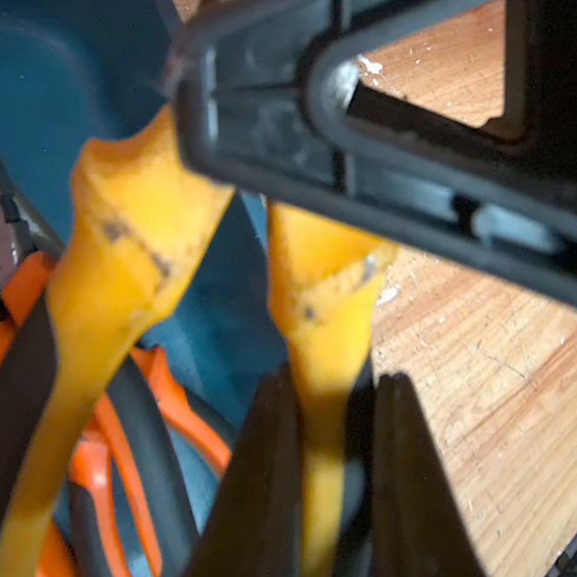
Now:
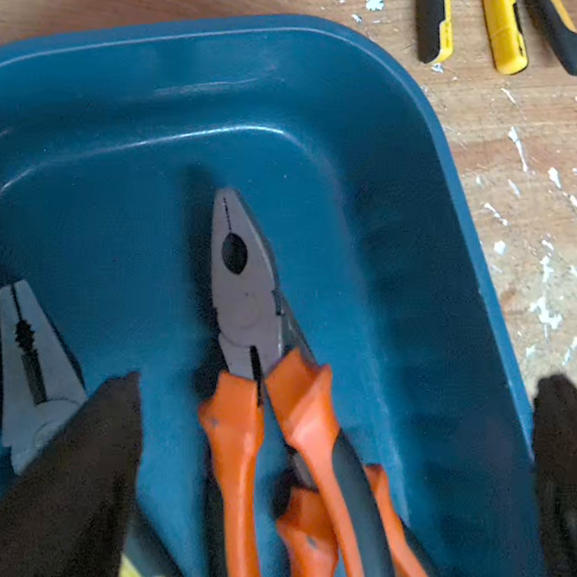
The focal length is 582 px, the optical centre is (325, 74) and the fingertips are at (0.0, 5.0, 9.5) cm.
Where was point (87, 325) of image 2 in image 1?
out of view
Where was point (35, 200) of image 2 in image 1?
out of view
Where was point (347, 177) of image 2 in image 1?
[95, 66]
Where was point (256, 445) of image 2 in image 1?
out of view
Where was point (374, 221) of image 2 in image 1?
[130, 107]
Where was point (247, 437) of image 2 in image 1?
out of view
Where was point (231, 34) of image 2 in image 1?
out of view
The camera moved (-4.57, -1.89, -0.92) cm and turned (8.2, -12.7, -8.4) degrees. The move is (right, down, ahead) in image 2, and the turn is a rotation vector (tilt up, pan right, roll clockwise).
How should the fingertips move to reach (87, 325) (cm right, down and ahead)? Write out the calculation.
Match in image 1: out of view, so can't triangulate
Depth by eye: about 19.1 cm
Right of the camera: about -7.9 cm
Down from the camera: about 7.7 cm
Offset = (right, down, depth) - fingertips = (-7.9, 7.7, 19.1) - (0.0, 5.0, 9.5) = (-7.9, 2.7, 9.6) cm
Between the fingers? no
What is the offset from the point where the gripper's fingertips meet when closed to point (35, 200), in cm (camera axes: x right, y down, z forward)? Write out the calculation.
Match in image 1: out of view, so can't triangulate
Depth by eye: about 19.7 cm
Right of the camera: about -9.9 cm
Down from the camera: about 4.0 cm
Offset = (right, down, depth) - fingertips = (-9.9, 4.0, 19.7) - (0.0, 5.0, 9.5) = (-9.9, -1.0, 10.2) cm
Between the fingers? no
